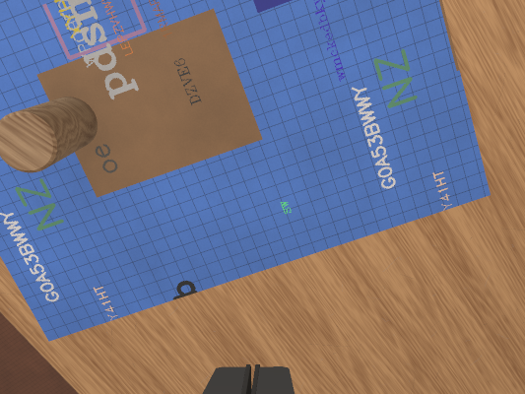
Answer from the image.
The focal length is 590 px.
the cylinder left or right of hand: left
the cylinder depth from viewpoint (metres): 0.291
closer_to_gripper the spot at 367,54 or the spot at 437,361: spot at 367,54
the spot at 3,107 fingertip range (metres): 0.309
Image up/down needed from the gripper's centerline for the cylinder: up
